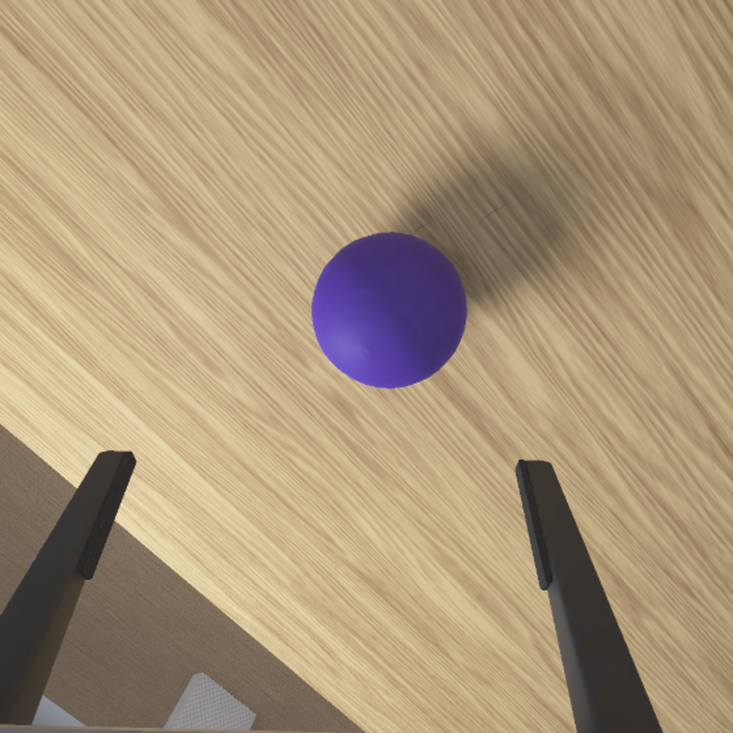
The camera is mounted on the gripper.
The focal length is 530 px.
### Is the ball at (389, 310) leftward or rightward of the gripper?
Right

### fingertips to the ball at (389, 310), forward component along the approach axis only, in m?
0.073 meters

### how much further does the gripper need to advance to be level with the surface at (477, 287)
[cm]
12.1 centimeters

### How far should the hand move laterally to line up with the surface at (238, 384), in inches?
Left: 2.8 inches

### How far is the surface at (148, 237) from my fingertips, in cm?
21.1 centimeters

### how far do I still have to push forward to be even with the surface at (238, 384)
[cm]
14.4 centimeters

